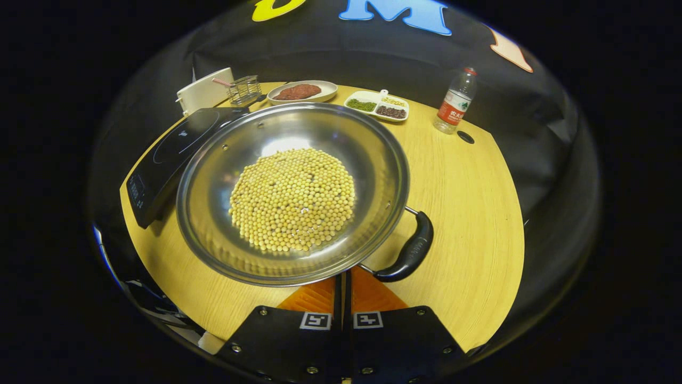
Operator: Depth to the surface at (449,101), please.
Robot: Approx. 28.2cm
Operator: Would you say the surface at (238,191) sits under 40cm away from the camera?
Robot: Yes
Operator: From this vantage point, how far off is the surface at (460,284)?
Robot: Approx. 16.1cm
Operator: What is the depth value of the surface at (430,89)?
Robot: Approx. 39.0cm
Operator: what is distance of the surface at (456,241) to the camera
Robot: Approx. 19.8cm
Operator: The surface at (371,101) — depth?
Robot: Approx. 39.2cm
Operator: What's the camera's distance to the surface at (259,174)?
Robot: Approx. 22.0cm
